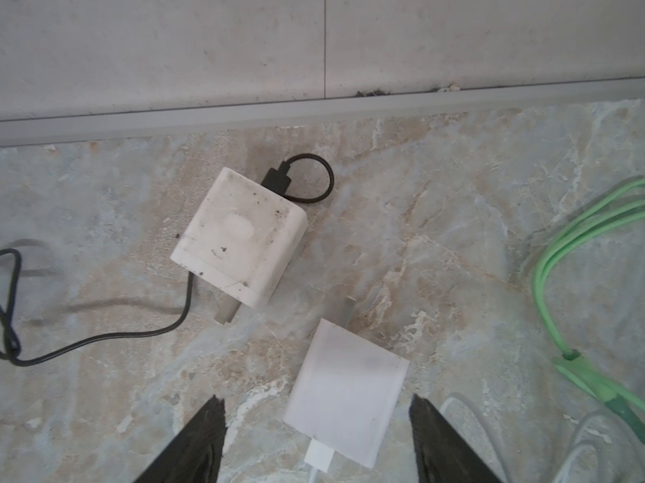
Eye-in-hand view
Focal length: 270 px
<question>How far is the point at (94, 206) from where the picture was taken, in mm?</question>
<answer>I'd say 184 mm.</answer>
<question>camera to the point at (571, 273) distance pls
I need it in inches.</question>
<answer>Roughly 6.8 in.</answer>
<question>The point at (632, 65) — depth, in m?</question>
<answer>About 0.216 m.</answer>
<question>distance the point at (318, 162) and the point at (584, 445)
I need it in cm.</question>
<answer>Roughly 22.2 cm in a straight line.</answer>
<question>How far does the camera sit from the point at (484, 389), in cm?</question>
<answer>About 15.7 cm.</answer>
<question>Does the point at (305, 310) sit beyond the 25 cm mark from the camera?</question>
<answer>nope</answer>
